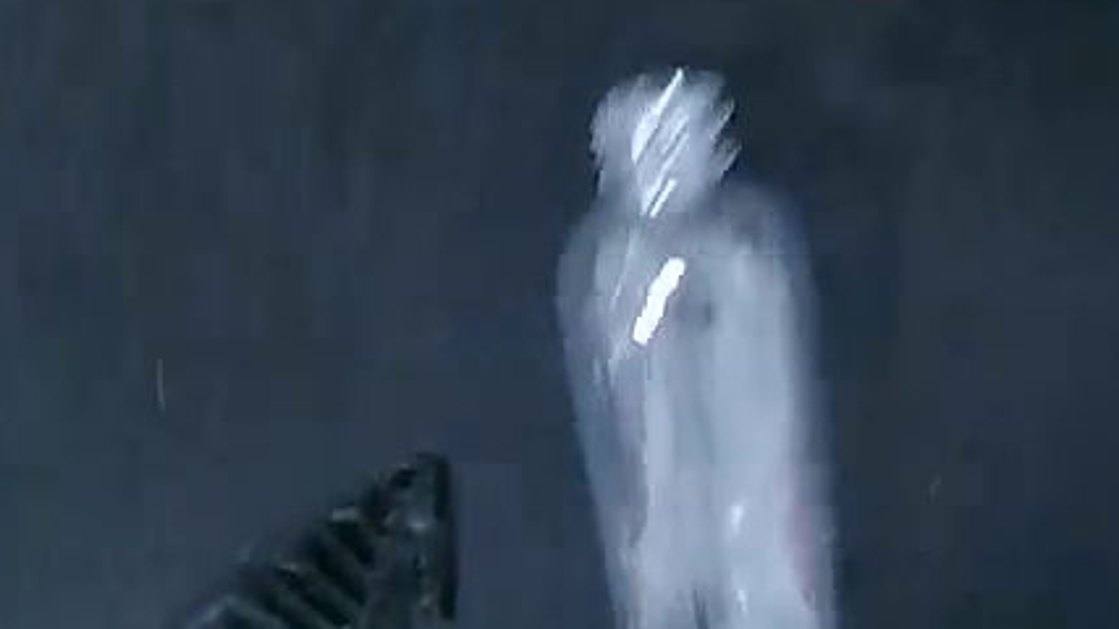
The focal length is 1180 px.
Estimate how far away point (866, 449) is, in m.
0.230
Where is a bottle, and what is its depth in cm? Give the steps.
Location: (682, 273)
Edges: (578, 426), (815, 387)
Apparent size = sqrt((815 - 578)^2 + (426 - 387)^2) = 240 px
True size: about 4.6 cm
Distance from the camera = focal length * true size / apparent size = 1180 * 4.6 / 240 = 22.6 cm
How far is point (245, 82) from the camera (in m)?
0.204
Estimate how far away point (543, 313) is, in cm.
21.9
